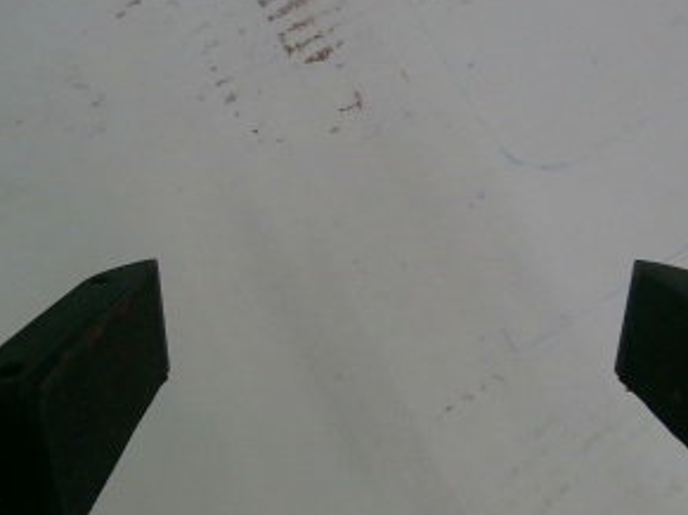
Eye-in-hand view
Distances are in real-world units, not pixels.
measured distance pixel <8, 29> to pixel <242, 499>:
10.5 in.
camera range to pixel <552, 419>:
10.2 in.
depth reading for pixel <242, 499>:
9.4 in.
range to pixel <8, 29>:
10.4 in.
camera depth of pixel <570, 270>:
10.8 in.
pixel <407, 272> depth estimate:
10.4 in.
